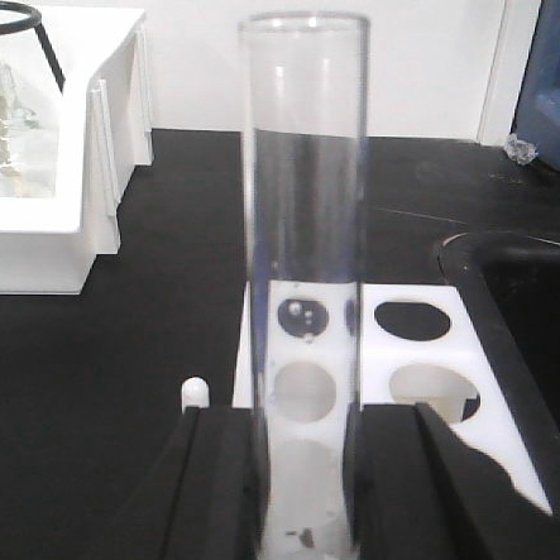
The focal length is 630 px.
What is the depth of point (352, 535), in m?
0.102
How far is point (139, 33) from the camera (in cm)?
44.7
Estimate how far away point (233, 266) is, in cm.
39.3
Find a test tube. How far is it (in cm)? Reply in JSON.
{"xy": [304, 57], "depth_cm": 8.5}
